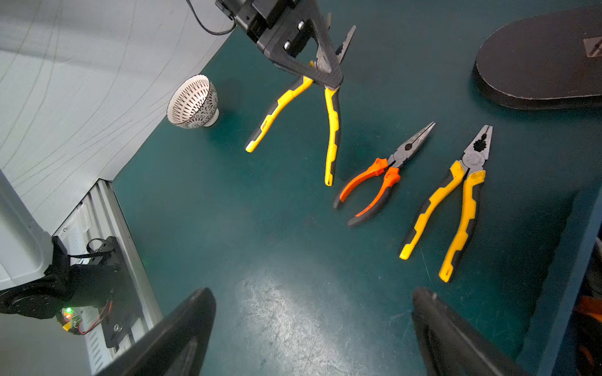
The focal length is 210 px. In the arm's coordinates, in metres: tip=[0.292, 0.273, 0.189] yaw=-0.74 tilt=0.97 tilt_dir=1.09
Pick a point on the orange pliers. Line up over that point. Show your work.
Orange pliers: at (408, 148)
Going straight down, the gripper lands at: (365, 301)
Offset right in the picture ≈ 0.078 m
Offset up in the picture ≈ 0.171 m
Picture right, in the arm's axes = (cos(yaw), sin(yaw)) = (cos(-0.74), sin(-0.74)) = (0.738, -0.674)
Picture up, in the arm's axes = (-sin(yaw), cos(yaw)) = (0.674, 0.738)
Move = offset right · picture right + offset up · picture up = 0.078 · (0.738, -0.674) + 0.171 · (0.674, 0.738) = (0.173, 0.074) m
Goal = tip + move = (0.292, 0.273) + (0.173, 0.074) = (0.465, 0.347) m
Length of the move = √(0.173² + 0.074²) = 0.188 m
Lined up to begin with (within 0.02 m)? 0.188 ≥ 0.02, so no
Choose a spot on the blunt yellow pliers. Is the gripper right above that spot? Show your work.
Blunt yellow pliers: at (467, 167)
Going straight down, the gripper lands at: (365, 301)
Offset right in the picture ≈ 0.130 m
Offset up in the picture ≈ 0.129 m
Picture right, in the arm's axes = (cos(yaw), sin(yaw)) = (cos(-0.74), sin(-0.74)) = (0.738, -0.674)
Picture up, in the arm's axes = (-sin(yaw), cos(yaw)) = (0.674, 0.738)
Move = offset right · picture right + offset up · picture up = 0.130 · (0.738, -0.674) + 0.129 · (0.674, 0.738) = (0.183, 0.008) m
Goal = tip + move = (0.292, 0.273) + (0.183, 0.008) = (0.475, 0.281) m
Length of the move = √(0.183² + 0.008²) = 0.183 m
Lined up (within 0.02 m)? 0.183 ≥ 0.02, so no
